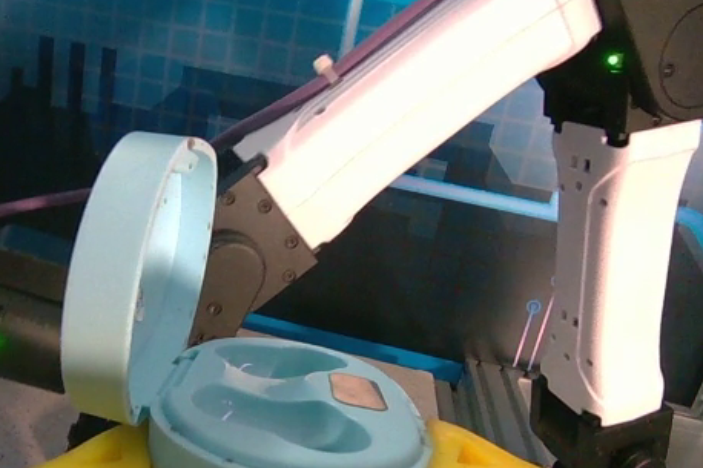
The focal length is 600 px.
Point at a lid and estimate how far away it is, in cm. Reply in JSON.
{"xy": [120, 316], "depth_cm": 6.4}
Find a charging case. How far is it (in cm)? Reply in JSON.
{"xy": [290, 447], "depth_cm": 6.9}
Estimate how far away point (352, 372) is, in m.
0.09
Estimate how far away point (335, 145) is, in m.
0.28
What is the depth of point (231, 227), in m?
0.27
